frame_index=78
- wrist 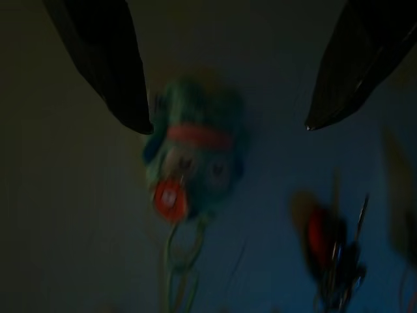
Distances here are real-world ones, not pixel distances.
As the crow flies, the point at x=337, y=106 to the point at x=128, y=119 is 3 inches.
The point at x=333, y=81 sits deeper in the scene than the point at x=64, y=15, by 1 inch.
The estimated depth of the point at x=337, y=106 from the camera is 4 inches.
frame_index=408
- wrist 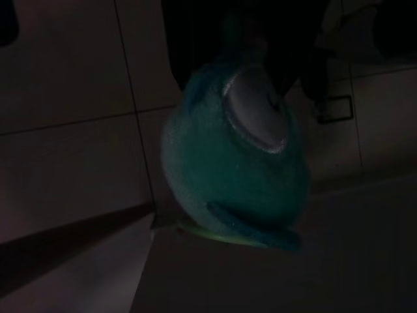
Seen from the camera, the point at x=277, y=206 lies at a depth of 3 inches.
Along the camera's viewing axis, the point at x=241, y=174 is 3 inches out.
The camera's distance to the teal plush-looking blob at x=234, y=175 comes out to 3 inches.
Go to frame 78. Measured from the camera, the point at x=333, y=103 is 4 inches away.
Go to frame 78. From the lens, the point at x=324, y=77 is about 4 inches away.
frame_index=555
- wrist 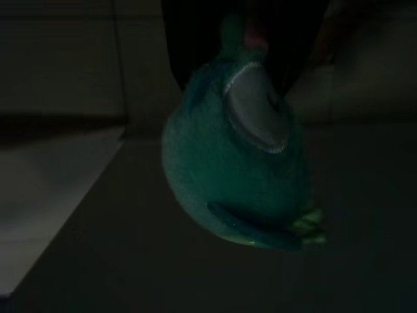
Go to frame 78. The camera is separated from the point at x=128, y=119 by 4 inches.
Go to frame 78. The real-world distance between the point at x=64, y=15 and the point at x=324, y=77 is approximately 3 inches.
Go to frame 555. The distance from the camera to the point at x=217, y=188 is 3 inches.
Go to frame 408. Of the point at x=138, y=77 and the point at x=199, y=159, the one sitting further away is the point at x=138, y=77.
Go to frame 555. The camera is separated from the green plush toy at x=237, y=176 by 3 inches.
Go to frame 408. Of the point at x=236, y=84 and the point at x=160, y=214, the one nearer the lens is the point at x=236, y=84.
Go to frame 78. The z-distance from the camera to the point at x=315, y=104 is 4 inches.
